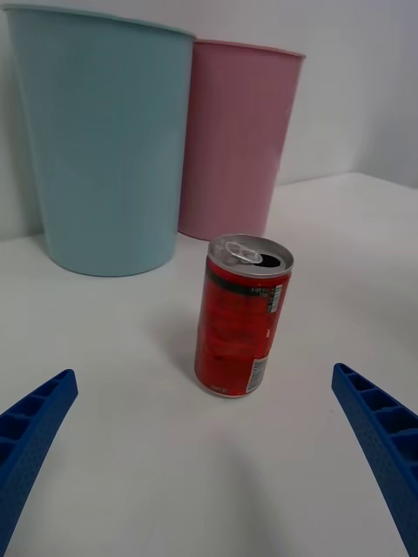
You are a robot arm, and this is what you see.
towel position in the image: not in the image
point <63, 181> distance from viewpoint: 0.31 meters
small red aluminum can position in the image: <239, 317>
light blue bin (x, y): <99, 144>
